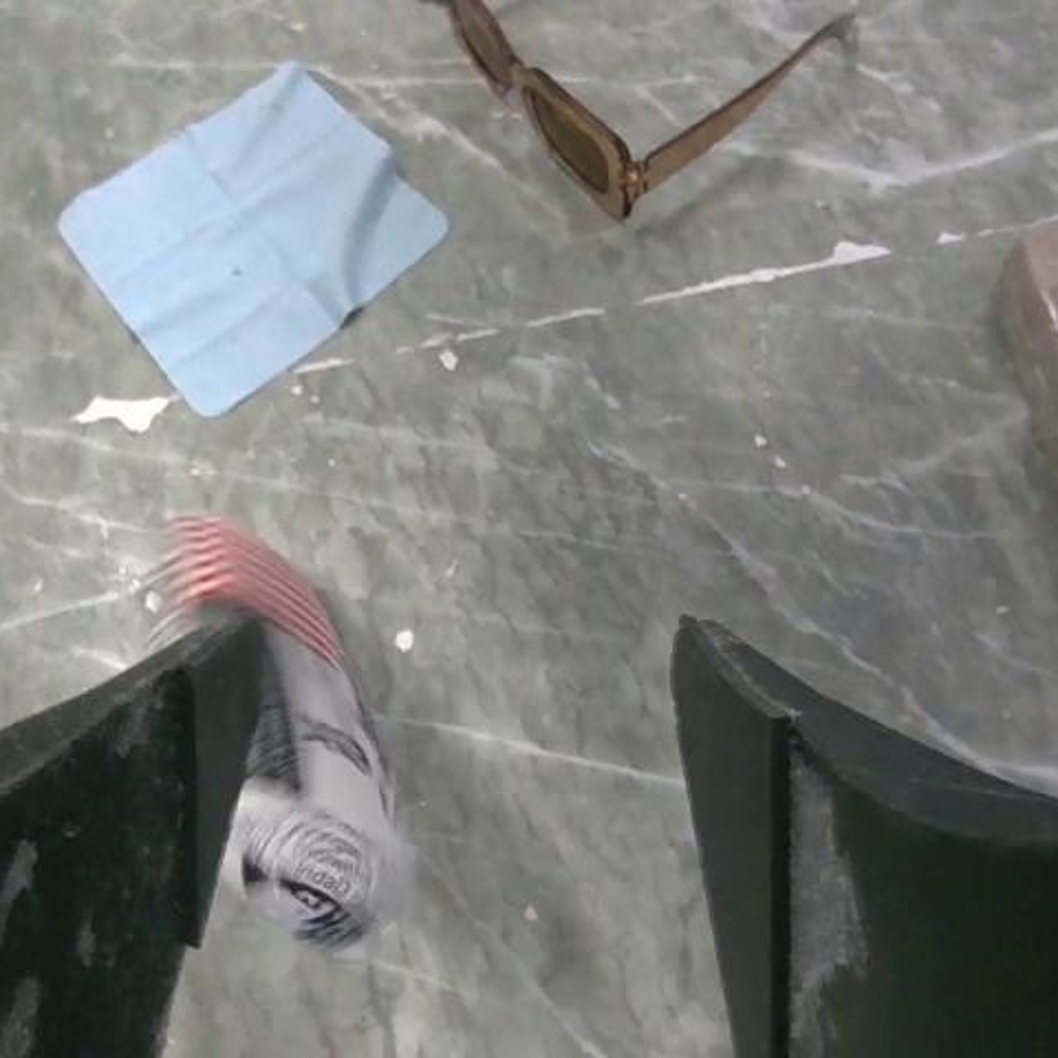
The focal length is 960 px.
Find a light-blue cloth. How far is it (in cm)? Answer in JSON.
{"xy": [261, 225], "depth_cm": 40.7}
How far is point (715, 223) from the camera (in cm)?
38.5
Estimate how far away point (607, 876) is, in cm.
29.6
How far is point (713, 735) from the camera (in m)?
0.13
